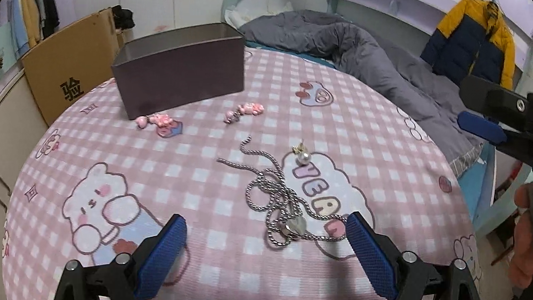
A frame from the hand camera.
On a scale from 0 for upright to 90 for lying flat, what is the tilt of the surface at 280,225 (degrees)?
89

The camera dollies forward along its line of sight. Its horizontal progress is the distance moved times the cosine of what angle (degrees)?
47

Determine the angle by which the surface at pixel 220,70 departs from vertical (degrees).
0

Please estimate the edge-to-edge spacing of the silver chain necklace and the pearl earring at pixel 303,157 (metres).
0.017

